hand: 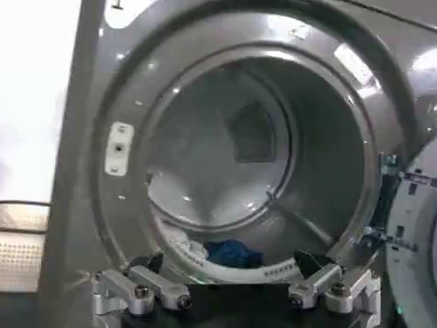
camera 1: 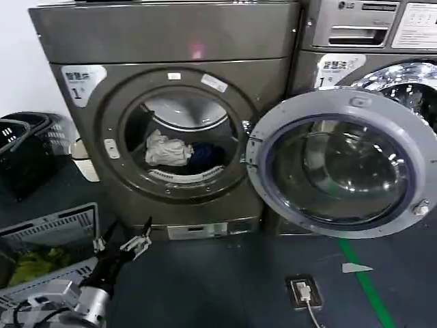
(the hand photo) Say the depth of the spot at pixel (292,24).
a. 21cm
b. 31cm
a
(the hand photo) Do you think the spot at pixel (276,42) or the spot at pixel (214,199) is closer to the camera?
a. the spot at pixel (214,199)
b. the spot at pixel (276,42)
b
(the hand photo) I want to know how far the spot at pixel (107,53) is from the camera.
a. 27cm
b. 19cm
b
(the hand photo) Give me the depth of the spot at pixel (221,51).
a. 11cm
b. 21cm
b
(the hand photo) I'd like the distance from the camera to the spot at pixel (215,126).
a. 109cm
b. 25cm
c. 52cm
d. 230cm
b
